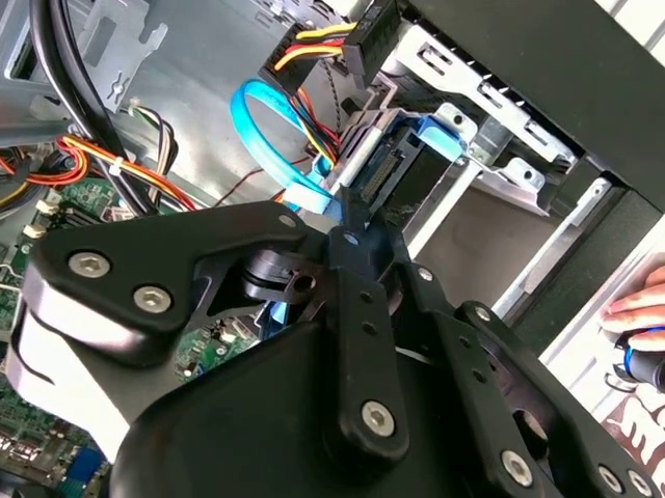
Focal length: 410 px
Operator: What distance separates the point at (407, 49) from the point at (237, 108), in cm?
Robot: 6.5 cm
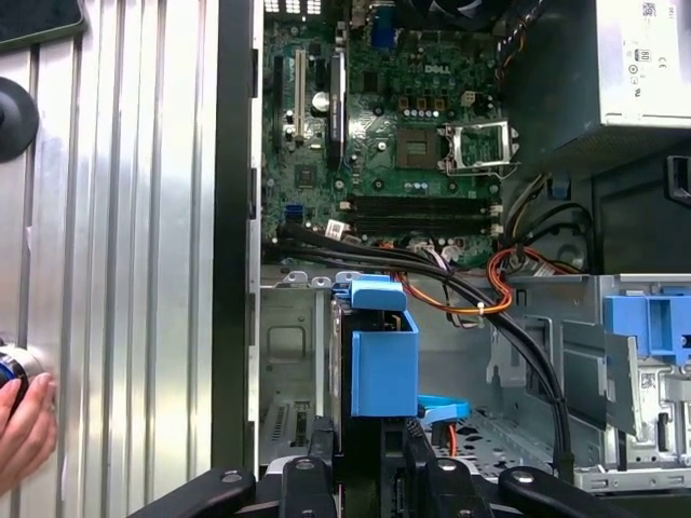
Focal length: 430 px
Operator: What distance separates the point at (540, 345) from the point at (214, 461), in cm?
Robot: 24.2 cm
